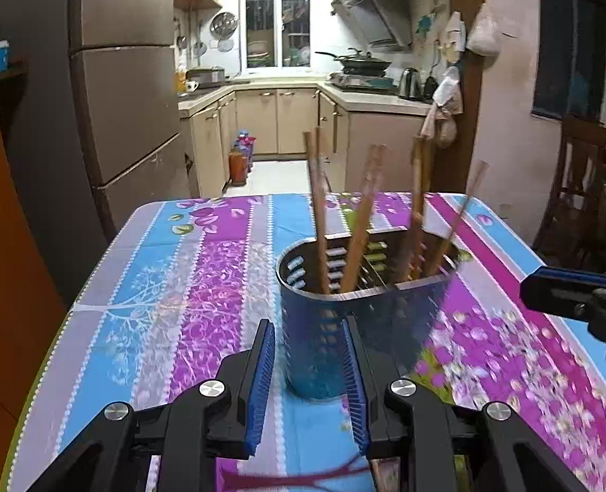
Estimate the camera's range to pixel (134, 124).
79.9 cm
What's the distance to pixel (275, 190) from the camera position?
256.7 cm
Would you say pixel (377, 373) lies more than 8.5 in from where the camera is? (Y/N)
N
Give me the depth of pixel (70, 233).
75.2 cm
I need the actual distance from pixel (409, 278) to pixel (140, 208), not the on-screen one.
57.8 cm
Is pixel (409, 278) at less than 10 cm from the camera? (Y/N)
N
